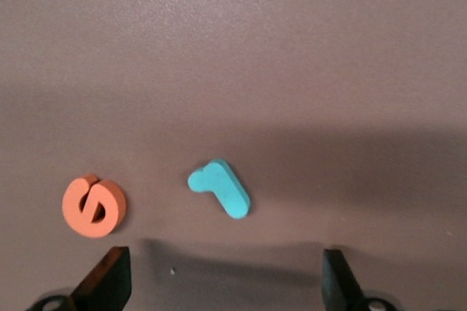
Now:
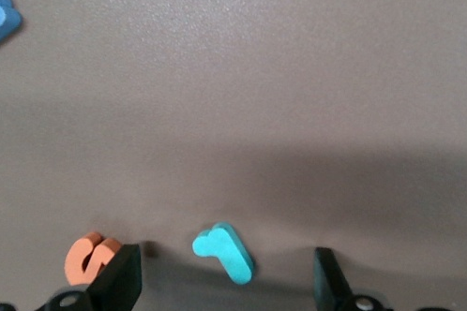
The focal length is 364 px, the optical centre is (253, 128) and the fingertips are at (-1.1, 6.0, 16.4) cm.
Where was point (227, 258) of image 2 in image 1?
[223, 192]
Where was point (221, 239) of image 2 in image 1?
[217, 174]
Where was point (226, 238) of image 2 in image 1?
[221, 172]
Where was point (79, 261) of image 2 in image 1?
[76, 202]
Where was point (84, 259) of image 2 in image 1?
[81, 199]
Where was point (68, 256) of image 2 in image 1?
[65, 196]
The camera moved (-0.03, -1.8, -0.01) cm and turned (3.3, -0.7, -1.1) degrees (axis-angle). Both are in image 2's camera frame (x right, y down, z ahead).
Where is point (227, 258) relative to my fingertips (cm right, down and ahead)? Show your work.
Match in image 1: (223, 192)
Lens distortion: small
Corrected for the turn = (223, 192) rotated by (-3.3, 0.7, 1.1) degrees = (226, 213)
Parallax in y = 213 - 258 = -45 px
Pixels from centre = 213 - 128 = 85 px
Depth = (focal length * move down - pixels from centre * move ahead) / parallax = (364 * (-1.8) - 85 * (-0.01)) / (-45) = (-655.2 - (-0.85)) / (-45) = -654.35 / (-45) = 14.5 cm
Right of the camera = (x - centre x) * depth / focal length = (227 - 253) * 14.5 / 364 = -1.0 cm
Down from the camera = (y - centre y) * depth / focal length = (258 - 128) * 14.5 / 364 = 5.2 cm
Offset = (right, down, depth) - fingertips = (-1.0, 5.2, 14.5) - (-1.1, 6.0, 16.4) = (0.1, -0.8, -1.9) cm
Between the fingers? maybe
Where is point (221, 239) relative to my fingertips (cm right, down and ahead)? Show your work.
Match in image 1: (217, 174)
Lens distortion: small
Corrected for the turn = (217, 174) rotated by (-3.3, 0.7, 1.1) degrees = (220, 195)
Parallax in y = 195 - 239 = -44 px
Pixels from centre = 195 - 128 = 67 px
Depth = (focal length * move down - pixels from centre * move ahead) / parallax = (364 * (-1.8) - 67 * (-0.01)) / (-44) = (-655.2 - (-0.67)) / (-44) = -654.53 / (-44) = 14.9 cm
Right of the camera = (x - centre x) * depth / focal length = (221 - 253) * 14.9 / 364 = -1.3 cm
Down from the camera = (y - centre y) * depth / focal length = (239 - 128) * 14.9 / 364 = 4.5 cm
Offset = (right, down, depth) - fingertips = (-1.3, 4.5, 14.9) - (-1.1, 6.0, 16.4) = (-0.2, -1.5, -1.5) cm
Between the fingers? maybe
